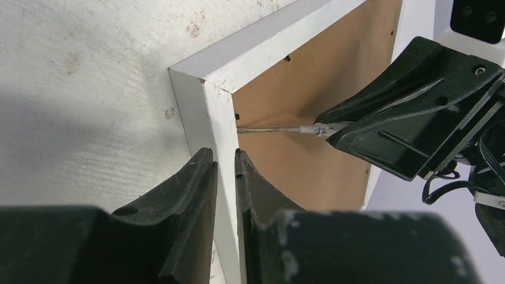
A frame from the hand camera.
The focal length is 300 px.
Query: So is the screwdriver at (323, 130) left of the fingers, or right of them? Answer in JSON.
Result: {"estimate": "right"}
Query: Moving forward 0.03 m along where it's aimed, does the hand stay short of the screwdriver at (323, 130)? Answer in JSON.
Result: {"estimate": true}
